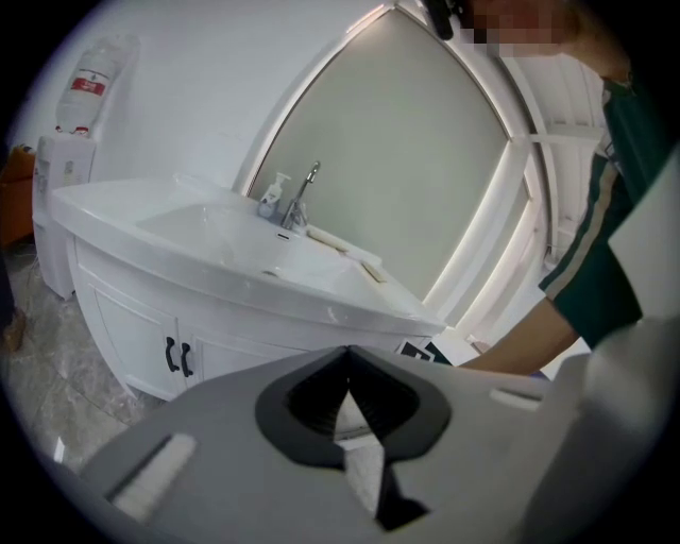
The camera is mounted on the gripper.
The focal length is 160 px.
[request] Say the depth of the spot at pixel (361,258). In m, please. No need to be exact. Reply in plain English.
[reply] From the lens, the spot at pixel (361,258) is about 0.78 m away.
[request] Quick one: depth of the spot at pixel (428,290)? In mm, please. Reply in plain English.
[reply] From where the picture was taken, the spot at pixel (428,290) is about 1333 mm away.
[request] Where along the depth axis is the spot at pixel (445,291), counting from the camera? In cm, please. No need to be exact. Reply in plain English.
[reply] Seen from the camera, the spot at pixel (445,291) lies at a depth of 126 cm.
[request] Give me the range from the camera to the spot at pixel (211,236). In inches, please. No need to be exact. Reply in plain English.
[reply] Measured from the camera, the spot at pixel (211,236) is 17 in away.
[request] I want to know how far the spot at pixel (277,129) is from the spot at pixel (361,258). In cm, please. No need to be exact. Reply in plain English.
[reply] A straight line from the spot at pixel (277,129) to the spot at pixel (361,258) would be 74 cm long.
